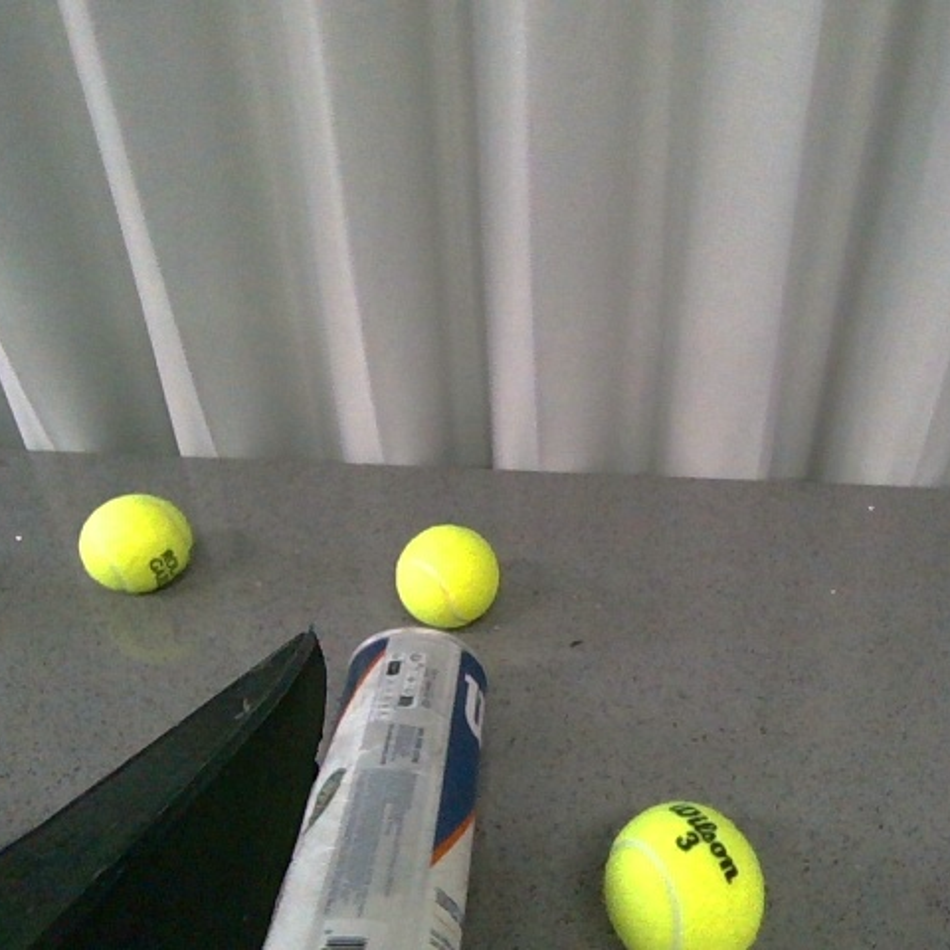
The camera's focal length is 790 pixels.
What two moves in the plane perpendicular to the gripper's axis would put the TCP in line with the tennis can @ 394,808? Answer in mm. 80 millimetres to the left, 196 millimetres down
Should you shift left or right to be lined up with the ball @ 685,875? right
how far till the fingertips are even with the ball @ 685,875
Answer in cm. 11.4 centimetres
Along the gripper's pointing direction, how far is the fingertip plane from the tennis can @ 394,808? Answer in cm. 12.8 centimetres
